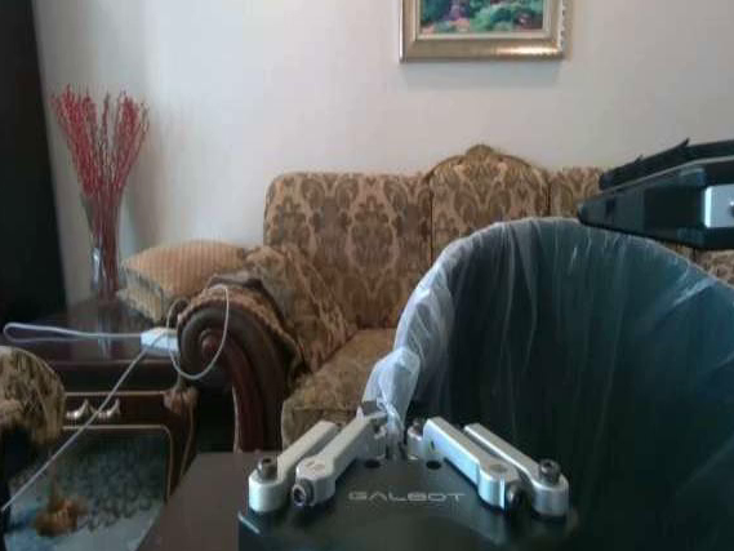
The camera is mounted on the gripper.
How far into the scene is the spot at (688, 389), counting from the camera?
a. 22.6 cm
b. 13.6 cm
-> a.
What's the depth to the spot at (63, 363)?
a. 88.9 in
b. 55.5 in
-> b.
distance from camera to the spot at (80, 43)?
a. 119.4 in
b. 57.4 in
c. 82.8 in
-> c.
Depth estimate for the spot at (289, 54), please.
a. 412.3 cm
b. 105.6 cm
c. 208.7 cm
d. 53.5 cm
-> c.
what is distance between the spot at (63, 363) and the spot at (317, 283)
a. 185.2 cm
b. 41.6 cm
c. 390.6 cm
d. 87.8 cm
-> d.
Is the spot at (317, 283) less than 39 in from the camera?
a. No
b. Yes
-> a.
